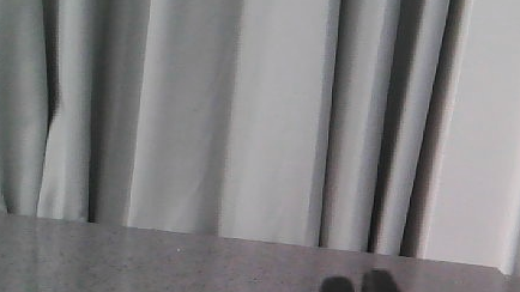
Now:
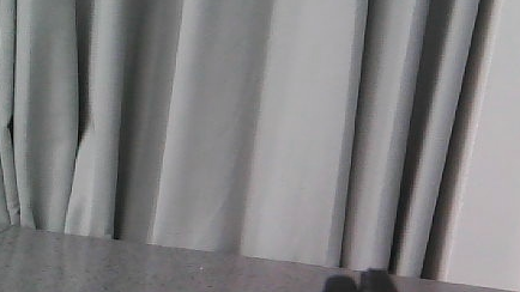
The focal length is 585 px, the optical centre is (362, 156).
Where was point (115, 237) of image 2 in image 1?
[89, 220]
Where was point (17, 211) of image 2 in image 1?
out of view
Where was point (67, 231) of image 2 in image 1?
[40, 215]
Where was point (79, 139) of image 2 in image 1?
[50, 119]
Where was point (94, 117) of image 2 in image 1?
[63, 97]
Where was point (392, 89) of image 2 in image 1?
[369, 66]
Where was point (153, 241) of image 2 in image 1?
[129, 223]
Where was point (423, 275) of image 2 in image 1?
[402, 253]
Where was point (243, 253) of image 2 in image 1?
[221, 233]
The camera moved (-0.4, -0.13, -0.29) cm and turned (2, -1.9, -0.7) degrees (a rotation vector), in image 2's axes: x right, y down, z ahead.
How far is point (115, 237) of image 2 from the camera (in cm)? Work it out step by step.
In image 1: (89, 220)
Lens distortion: small
Corrected for the turn = (89, 220) rotated by (-2, 1.9, 0.7) degrees = (110, 236)
Shift in x = 110 − 115 = -5 px, too small to triangulate
Depth ≈ 76.3 cm
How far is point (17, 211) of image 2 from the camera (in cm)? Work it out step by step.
In image 1: out of view, so can't triangulate
Depth ≈ 73.8 cm
